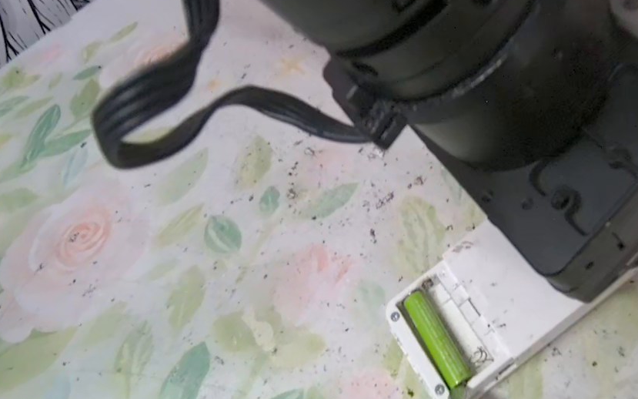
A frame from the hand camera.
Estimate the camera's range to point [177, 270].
326 mm

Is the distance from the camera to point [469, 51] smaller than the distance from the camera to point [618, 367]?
yes

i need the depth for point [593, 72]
115 mm

